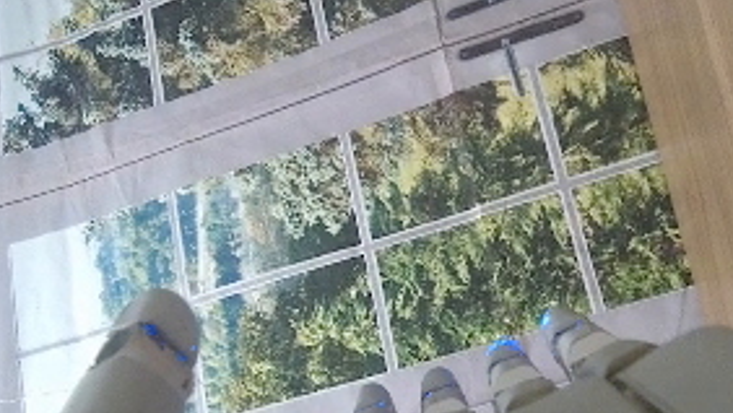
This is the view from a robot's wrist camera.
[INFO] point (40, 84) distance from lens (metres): 0.735
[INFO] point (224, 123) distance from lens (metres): 0.653
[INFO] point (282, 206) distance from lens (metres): 0.608
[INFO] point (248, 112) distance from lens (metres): 0.648
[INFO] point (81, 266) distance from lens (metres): 0.652
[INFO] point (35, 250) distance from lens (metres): 0.673
